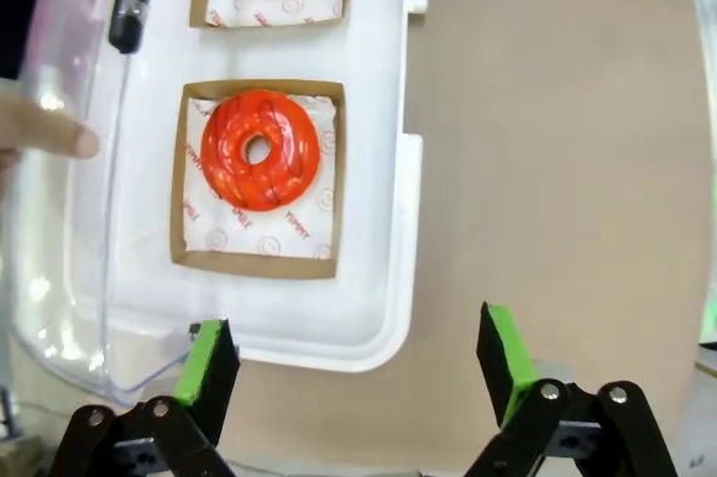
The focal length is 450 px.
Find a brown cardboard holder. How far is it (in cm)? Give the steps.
Pixel: (249, 265)
Opposite edges: (252, 275), (264, 79)
Size in the image = sqrt((264 - 252)^2 + (275 - 79)^2) = 196 px
Real size: about 15.2 cm
Depth = focal length * real size / size in the image = 450 * 15.2 / 196 = 34.9 cm
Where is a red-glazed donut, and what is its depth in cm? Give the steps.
Pixel: (267, 184)
Opposite edges: (259, 90), (259, 210)
Size in the image = 210 - 90 = 120 px
Real size: about 8.9 cm
Depth = focal length * real size / size in the image = 450 * 8.9 / 120 = 33.4 cm
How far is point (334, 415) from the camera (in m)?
0.352
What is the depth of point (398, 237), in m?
0.318
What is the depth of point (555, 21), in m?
0.333
